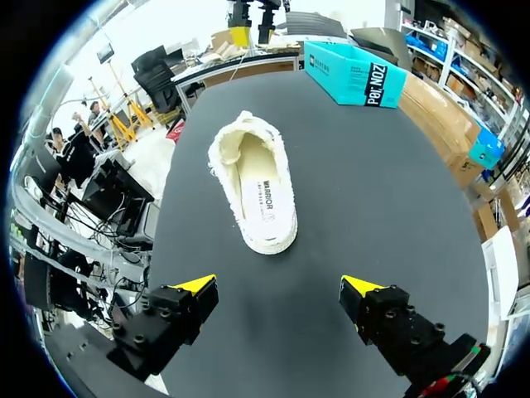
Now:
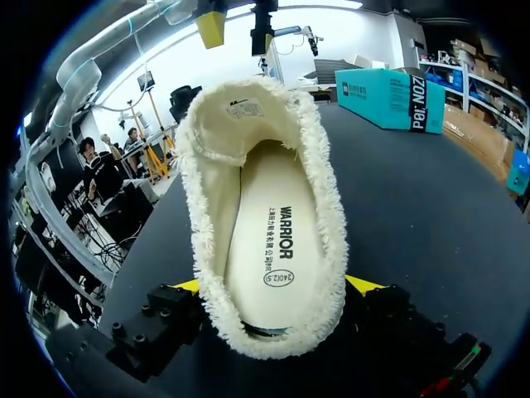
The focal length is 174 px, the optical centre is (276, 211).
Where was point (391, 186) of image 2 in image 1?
[331, 160]
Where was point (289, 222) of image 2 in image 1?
[269, 190]
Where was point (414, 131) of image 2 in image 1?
[368, 106]
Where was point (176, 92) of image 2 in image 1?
[139, 59]
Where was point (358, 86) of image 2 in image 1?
[322, 63]
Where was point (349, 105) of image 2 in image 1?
[313, 74]
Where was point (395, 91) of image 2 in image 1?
[354, 76]
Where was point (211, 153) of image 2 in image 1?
[228, 161]
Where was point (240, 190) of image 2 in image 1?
[238, 173]
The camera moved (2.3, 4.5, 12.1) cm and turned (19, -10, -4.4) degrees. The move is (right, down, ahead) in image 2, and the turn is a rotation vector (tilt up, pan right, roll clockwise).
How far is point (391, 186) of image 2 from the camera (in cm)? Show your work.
Match in image 1: (331, 160)
Lens distortion: too large to triangulate
Estimated depth ≈ 16.9 cm
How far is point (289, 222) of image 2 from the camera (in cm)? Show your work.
Match in image 1: (269, 190)
Lens distortion: small
Without the rotation = (269, 190) rotated by (-19, 10, 4.4) degrees = (299, 249)
Parallax in y = 249 − 222 = 27 px
Pixels from centre = 249 − 211 = 38 px
Depth = (focal length × move down − pixels from centre × move ahead) ÷ parallax = (174 × 4.5 − 38 × 12.1) ÷ 27 = (783 − 459.8) ÷ 27 = 323.2 ÷ 27 = 12.0 cm
